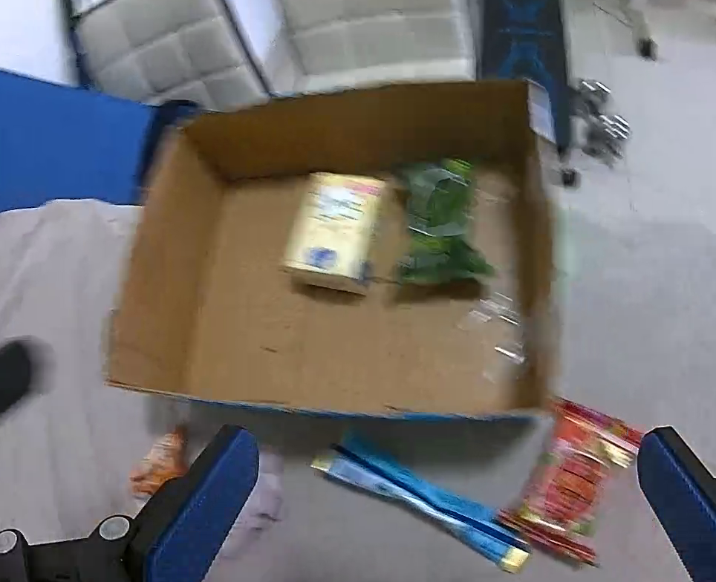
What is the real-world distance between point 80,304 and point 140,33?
66.9cm

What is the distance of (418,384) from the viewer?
341mm

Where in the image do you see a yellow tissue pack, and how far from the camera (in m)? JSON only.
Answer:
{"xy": [338, 231], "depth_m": 0.361}

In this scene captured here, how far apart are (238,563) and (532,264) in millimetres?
344

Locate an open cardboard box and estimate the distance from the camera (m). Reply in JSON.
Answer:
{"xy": [272, 335], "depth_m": 0.393}

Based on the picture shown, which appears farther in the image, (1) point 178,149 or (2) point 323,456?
(1) point 178,149

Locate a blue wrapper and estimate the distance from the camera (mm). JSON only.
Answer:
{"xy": [427, 497], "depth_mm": 304}

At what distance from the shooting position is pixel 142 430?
15.77 inches

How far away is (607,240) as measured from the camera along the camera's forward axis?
1.130 ft

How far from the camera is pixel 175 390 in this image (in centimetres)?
39.0

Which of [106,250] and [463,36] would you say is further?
[463,36]

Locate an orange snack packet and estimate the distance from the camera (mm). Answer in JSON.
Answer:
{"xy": [161, 459], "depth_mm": 353}

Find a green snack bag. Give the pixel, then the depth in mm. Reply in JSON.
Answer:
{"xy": [440, 231], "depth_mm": 333}

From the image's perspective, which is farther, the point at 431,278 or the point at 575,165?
the point at 575,165

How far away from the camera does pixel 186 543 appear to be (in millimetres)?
73

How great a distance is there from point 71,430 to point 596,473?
52.2 cm

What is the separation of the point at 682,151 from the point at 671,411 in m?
1.203

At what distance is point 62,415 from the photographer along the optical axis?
43.7 centimetres

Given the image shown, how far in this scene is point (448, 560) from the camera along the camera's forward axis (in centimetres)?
28.8

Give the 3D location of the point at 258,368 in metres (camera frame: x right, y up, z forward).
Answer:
(-0.087, -0.066, 0.385)

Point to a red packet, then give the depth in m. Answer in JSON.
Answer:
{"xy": [574, 476], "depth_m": 0.282}

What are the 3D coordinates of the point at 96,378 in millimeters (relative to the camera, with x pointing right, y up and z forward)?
(-293, -93, 439)

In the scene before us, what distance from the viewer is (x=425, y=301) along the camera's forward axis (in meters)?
0.363
